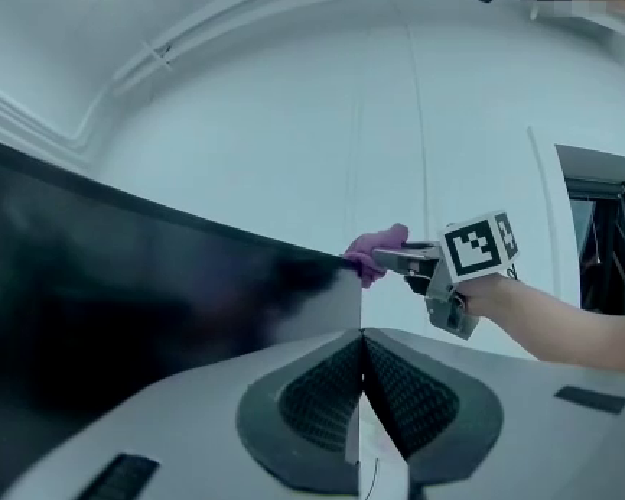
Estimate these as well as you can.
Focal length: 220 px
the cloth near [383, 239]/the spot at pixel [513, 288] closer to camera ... spot at pixel [513, 288]
